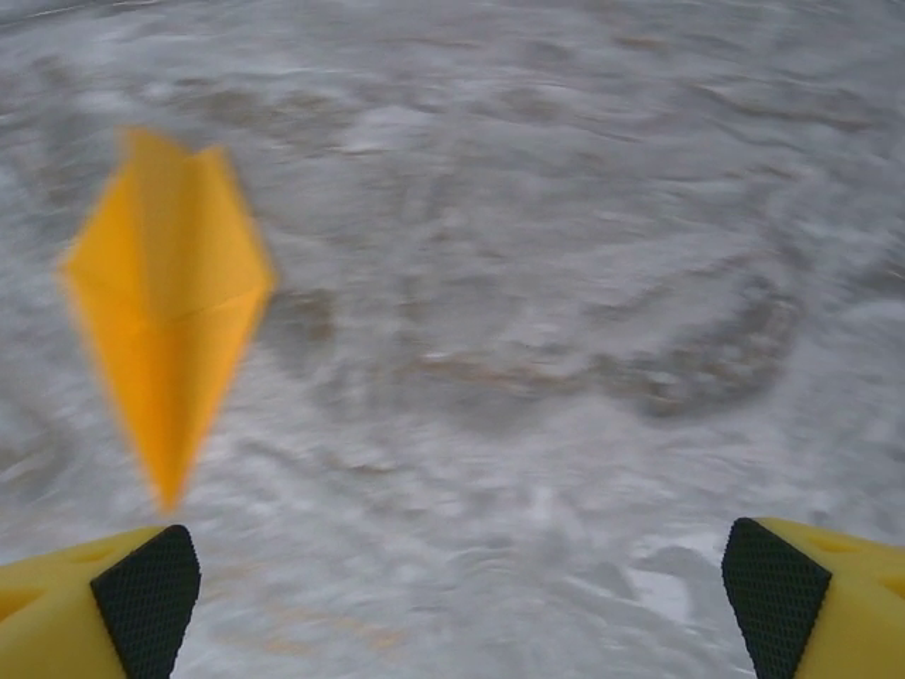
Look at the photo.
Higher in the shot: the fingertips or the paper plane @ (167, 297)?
The paper plane @ (167, 297) is higher in the shot.
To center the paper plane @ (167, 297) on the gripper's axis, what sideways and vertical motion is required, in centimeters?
Shift 16 cm to the left and 3 cm down.
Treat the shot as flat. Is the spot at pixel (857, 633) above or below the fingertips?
The spot at pixel (857, 633) appears below the fingertips in the shot.
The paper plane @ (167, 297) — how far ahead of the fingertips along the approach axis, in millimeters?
211 mm or so.
